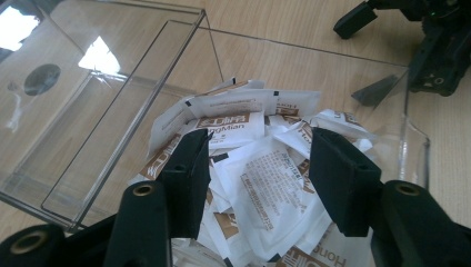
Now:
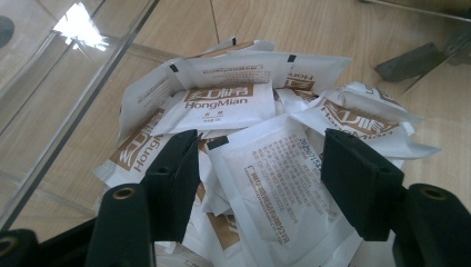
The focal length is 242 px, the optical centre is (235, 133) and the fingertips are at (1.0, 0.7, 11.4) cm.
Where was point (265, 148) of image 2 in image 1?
[255, 161]
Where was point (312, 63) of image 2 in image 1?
[293, 96]
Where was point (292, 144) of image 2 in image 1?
[276, 157]
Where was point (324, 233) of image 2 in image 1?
[298, 220]
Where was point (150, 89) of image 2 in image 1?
[170, 119]
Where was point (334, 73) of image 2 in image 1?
[313, 103]
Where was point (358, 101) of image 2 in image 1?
[327, 124]
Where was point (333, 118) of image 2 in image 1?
[308, 137]
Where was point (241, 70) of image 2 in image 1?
[239, 103]
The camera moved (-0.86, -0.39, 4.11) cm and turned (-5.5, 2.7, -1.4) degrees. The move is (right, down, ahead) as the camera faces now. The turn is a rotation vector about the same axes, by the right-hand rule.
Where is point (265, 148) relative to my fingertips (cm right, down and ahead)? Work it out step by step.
Same point in image 1: (255, 161)
Lens distortion: small
Without the rotation = (255, 161) rotated by (5.5, -2.7, 1.4) degrees = (243, 138)
Parallax in x = 243 - 265 = -22 px
Pixels from centre = 243 - 235 = 8 px
Depth = (focal length * move right - pixels from centre * move ahead) / parallax = (242 * (-0.86) - 8 * 4.11) / (-22) = (-208.12 - 32.88) / (-22) = -241 / (-22) = 11.0 cm
Right of the camera = (x - centre x) * depth / focal length = (265 - 235) * 11.0 / 242 = 1.4 cm
Down from the camera = (y - centre y) * depth / focal length = (148 - 133) * 11.0 / 242 = 0.7 cm
From the fingertips = (right, down, depth) - fingertips = (1.4, 0.7, 11.0) - (1.0, 0.7, 11.4) = (0.4, 0.0, -0.4) cm
If I closed now, would that point be between the fingertips? yes
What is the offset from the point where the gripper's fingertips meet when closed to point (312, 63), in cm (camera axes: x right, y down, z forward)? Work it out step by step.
Same point in image 1: (293, 96)
Lens distortion: small
Without the rotation = (293, 96) rotated by (5.5, -2.7, 1.4) degrees = (283, 74)
Parallax in x = 283 - 312 = -29 px
Pixels from centre = 283 - 235 = 48 px
Depth = (focal length * move right - pixels from centre * move ahead) / parallax = (242 * (-0.86) - 48 * 4.11) / (-29) = (-208.12 - 197.28) / (-29) = -405.4 / (-29) = 14.0 cm
Right of the camera = (x - centre x) * depth / focal length = (312 - 235) * 14.0 / 242 = 4.5 cm
Down from the camera = (y - centre y) * depth / focal length = (63 - 133) * 14.0 / 242 = -4.0 cm
From the fingertips = (right, down, depth) - fingertips = (4.5, -4.0, 14.0) - (1.0, 0.7, 11.4) = (3.5, -4.7, 2.6) cm
If I closed now, would that point be between the fingertips? no
